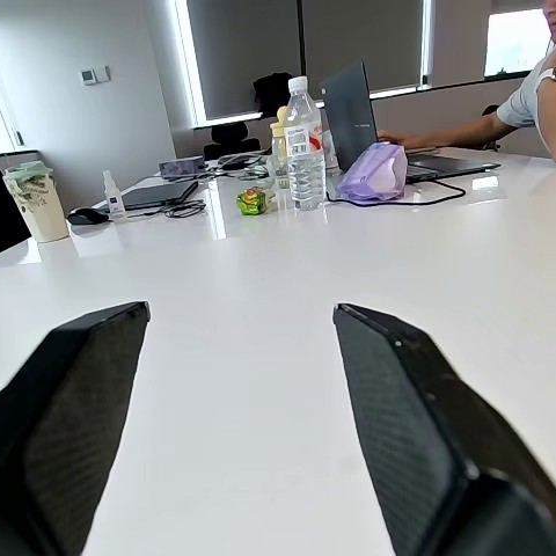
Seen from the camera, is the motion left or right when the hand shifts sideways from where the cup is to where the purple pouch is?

Right

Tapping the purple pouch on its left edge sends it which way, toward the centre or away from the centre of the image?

Away from the centre

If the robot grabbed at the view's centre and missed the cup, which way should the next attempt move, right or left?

Left

